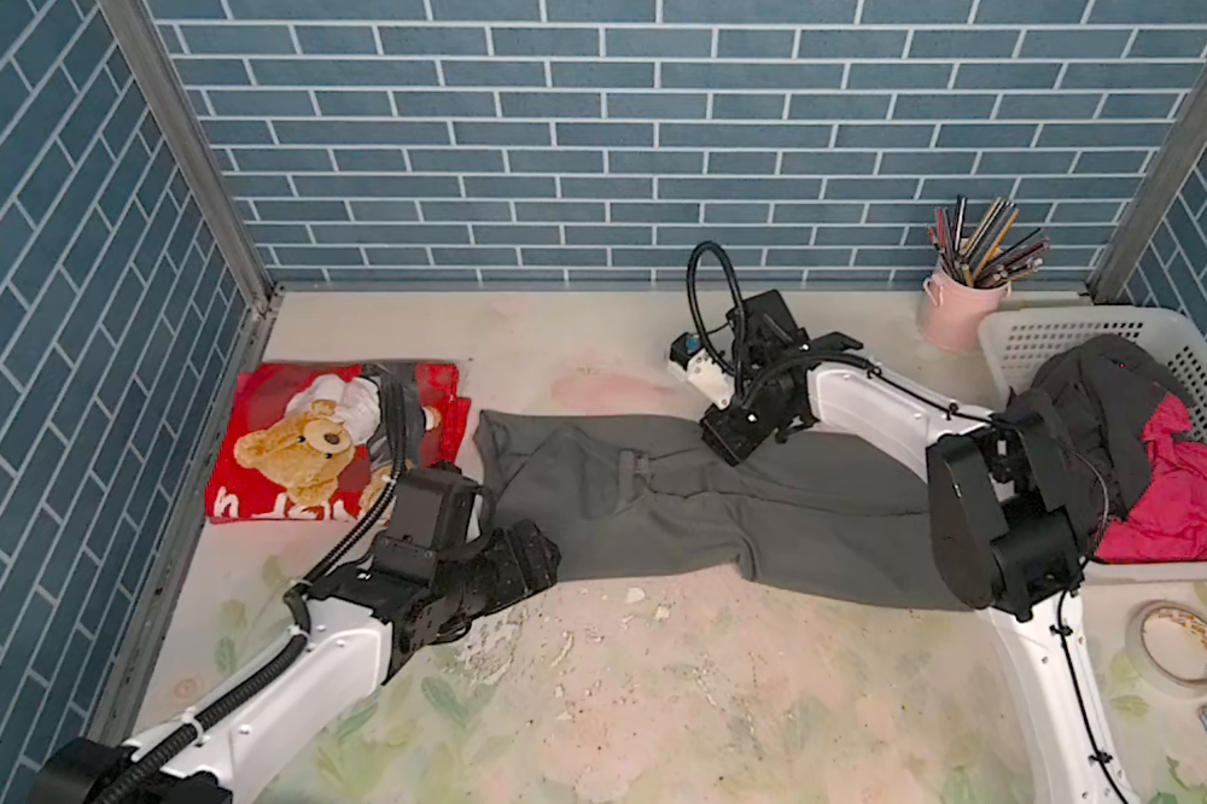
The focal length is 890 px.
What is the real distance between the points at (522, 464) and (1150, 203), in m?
0.865
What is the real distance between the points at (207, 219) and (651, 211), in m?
0.572
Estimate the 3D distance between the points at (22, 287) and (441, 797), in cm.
59.7
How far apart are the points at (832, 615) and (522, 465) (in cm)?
38.2
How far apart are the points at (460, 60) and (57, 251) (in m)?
0.450
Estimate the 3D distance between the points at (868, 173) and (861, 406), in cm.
48.7
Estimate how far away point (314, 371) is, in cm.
107.5
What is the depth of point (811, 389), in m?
0.793
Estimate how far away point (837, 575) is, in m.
0.977
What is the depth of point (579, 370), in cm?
114.7
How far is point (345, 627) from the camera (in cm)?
58.4
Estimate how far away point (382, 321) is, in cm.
120.4
